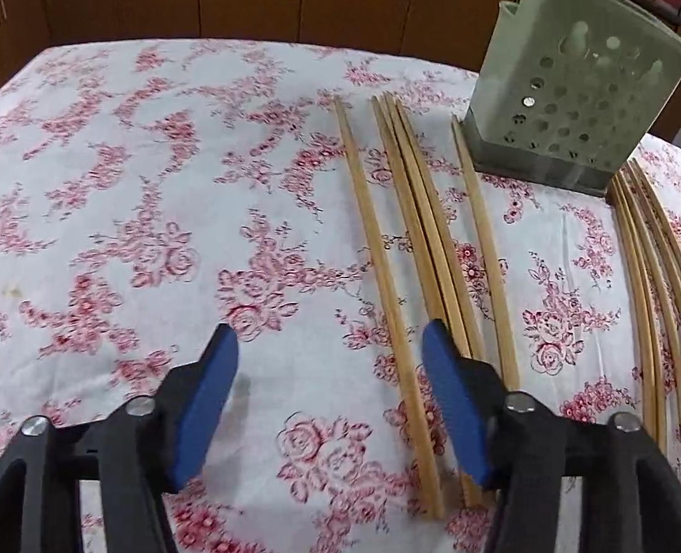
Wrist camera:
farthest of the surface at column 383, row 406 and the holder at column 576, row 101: The holder at column 576, row 101.
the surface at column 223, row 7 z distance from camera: 107 centimeters.
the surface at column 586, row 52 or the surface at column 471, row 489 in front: The surface at column 471, row 489.
